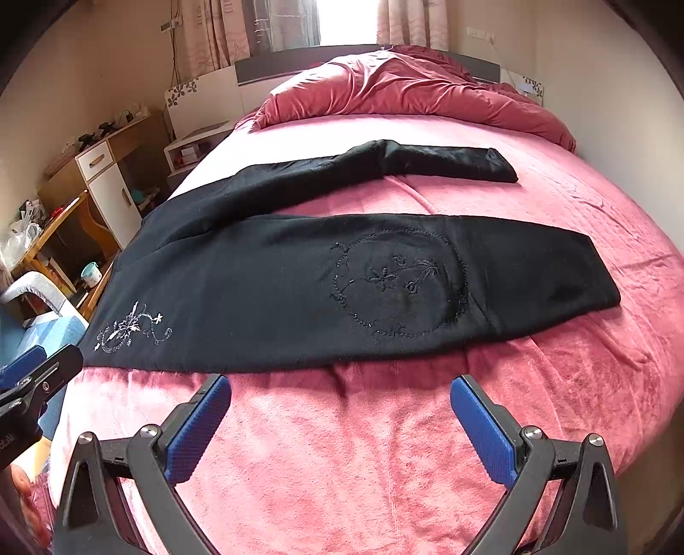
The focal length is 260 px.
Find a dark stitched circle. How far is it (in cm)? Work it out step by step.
Pixel: (400, 282)
Edges: (332, 283), (467, 283)
Apparent size = 467 - 332 = 135 px
Physical size ≈ 14.4 cm
Distance = focal length × physical size / apparent size = 260 × 14.4 / 135 = 27.7 cm
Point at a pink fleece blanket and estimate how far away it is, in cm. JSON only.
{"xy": [340, 457], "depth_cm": 17.6}
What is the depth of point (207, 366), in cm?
22.6
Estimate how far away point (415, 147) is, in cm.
42.3
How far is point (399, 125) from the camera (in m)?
0.719
